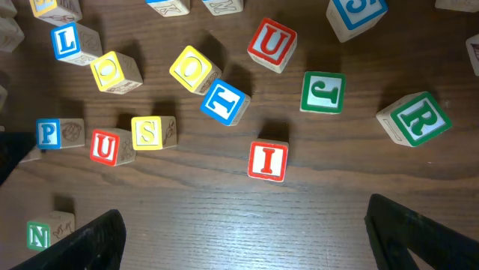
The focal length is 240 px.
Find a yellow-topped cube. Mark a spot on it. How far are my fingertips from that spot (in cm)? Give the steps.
Where the fingertips would meet: at (236, 223), depth ≈ 9.5 cm
Yellow-topped cube: at (195, 71), depth ≈ 20.5 cm
Forward = object depth - fingertip depth = 20.5 - 9.5 = 11.0 cm
Right of the fingertips ≈ -3.5 cm
Down from the fingertips ≈ -8.7 cm
Total distance = sqrt(forward^2 + right^2 + down^2) = sqrt(11.0^2 + (-3.5)^2 + (-8.7)^2) = 14.5 cm
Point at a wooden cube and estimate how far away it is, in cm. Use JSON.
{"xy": [50, 227], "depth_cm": 25.0}
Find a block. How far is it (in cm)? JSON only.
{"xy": [415, 120], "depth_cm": 17.1}
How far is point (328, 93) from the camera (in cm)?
18.3
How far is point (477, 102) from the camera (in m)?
0.188
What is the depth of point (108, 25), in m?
0.255
